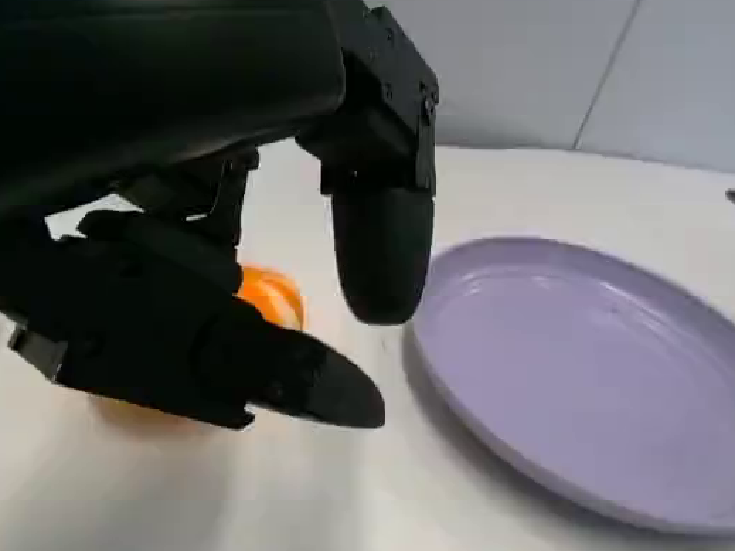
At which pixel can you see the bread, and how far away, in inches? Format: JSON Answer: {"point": null, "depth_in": null}
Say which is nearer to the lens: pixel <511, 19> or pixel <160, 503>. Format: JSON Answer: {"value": "pixel <160, 503>"}
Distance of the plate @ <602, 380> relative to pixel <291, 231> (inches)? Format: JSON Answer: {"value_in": 8}
